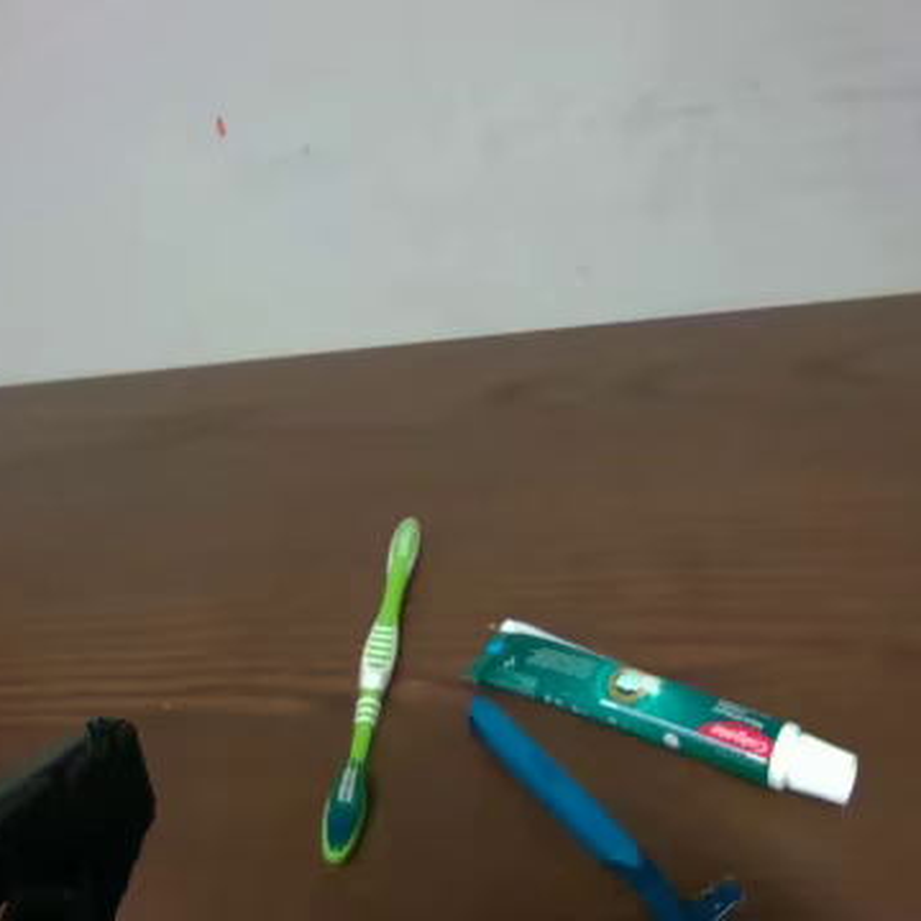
Seen from the camera, the blue razor lies at a depth of two hundred eighty-one millimetres.
Width-wise, the teal toothpaste tube comes in at twenty-two millimetres.
The estimated depth of the teal toothpaste tube from the camera is three hundred sixteen millimetres.
At its longest, the teal toothpaste tube measures roughly one hundred forty millimetres.
